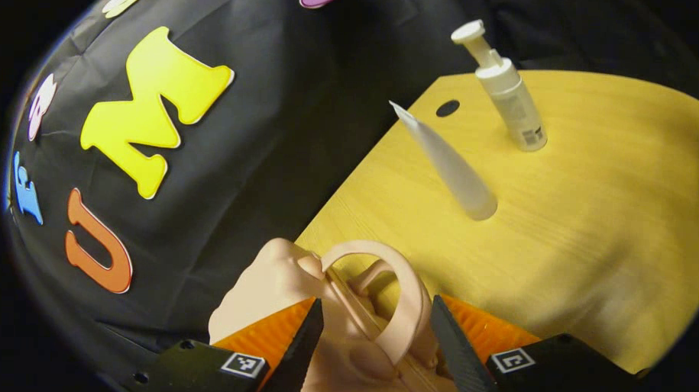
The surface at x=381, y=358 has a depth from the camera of 0.120 meters.
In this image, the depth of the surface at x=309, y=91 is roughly 0.462 meters.
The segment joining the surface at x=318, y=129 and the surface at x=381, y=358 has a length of 0.475 meters.
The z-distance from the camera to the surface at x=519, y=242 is 0.198 meters.
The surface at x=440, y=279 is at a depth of 0.243 meters.
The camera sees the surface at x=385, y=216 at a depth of 0.388 meters.
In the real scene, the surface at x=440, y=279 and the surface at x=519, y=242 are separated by 0.099 meters, point to point.
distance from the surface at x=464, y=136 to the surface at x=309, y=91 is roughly 0.324 meters
